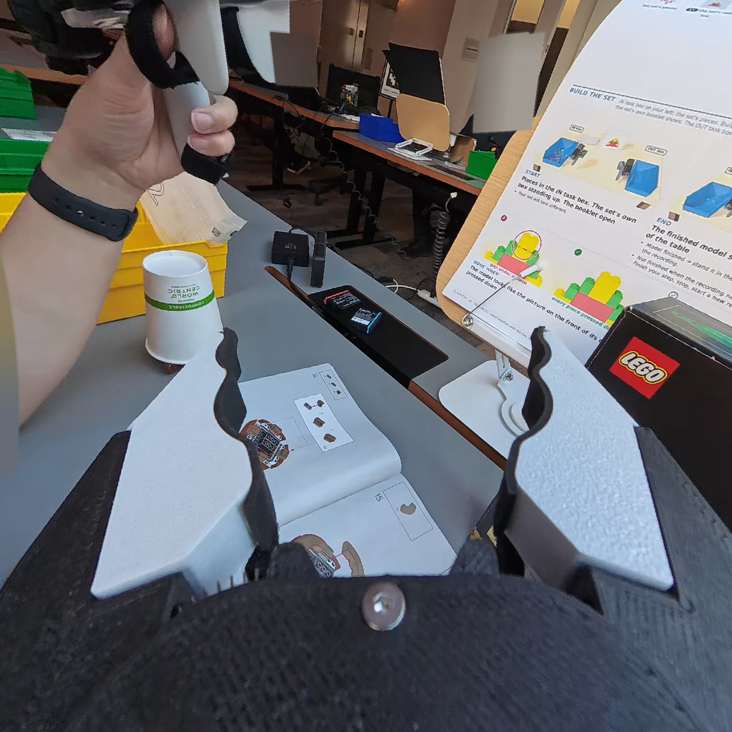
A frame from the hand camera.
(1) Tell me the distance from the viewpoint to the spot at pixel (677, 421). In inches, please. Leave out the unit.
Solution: 7.1
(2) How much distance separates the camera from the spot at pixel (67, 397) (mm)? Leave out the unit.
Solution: 411
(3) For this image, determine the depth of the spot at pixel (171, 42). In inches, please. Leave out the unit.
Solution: 7.8
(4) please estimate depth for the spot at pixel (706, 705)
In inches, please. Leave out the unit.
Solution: 1.7
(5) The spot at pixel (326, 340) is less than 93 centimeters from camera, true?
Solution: yep
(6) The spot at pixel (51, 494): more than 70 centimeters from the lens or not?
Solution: nope
